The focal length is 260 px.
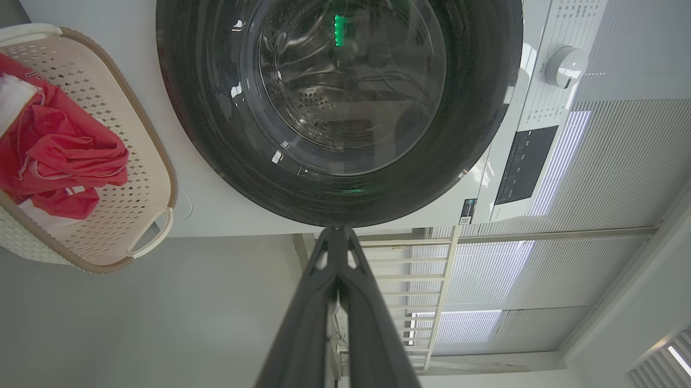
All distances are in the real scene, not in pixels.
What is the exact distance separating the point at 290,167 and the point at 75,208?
1.217ft

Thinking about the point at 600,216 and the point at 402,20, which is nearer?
the point at 402,20

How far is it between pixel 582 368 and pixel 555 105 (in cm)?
351.2

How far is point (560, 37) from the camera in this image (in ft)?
1.238

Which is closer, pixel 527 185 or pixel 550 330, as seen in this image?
pixel 527 185

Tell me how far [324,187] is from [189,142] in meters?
0.257

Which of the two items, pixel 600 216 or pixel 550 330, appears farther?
pixel 550 330

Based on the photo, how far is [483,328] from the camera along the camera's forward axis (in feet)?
8.839

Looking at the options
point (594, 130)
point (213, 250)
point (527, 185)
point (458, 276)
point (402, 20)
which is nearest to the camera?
point (402, 20)

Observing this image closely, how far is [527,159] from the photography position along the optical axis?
0.490 meters

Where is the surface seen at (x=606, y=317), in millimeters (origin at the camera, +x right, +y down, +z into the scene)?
(2394, 1011, 2324)

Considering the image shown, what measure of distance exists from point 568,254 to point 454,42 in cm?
240.5

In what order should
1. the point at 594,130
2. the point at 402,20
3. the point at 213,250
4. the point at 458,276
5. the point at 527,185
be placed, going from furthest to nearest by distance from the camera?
1. the point at 458,276
2. the point at 594,130
3. the point at 213,250
4. the point at 527,185
5. the point at 402,20

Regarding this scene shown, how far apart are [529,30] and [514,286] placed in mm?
2463

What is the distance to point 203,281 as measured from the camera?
79.5 centimetres

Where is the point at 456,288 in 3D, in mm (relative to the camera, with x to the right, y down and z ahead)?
(969, 716, 2320)

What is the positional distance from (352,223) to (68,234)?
475 mm

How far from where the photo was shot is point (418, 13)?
0.355m

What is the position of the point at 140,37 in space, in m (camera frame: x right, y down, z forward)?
(-0.305, -0.251, 0.367)

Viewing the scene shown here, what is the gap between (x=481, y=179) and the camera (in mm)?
507

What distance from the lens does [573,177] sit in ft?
5.396

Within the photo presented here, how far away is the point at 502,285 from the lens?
2.276 meters

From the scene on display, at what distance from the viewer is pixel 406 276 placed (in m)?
2.142
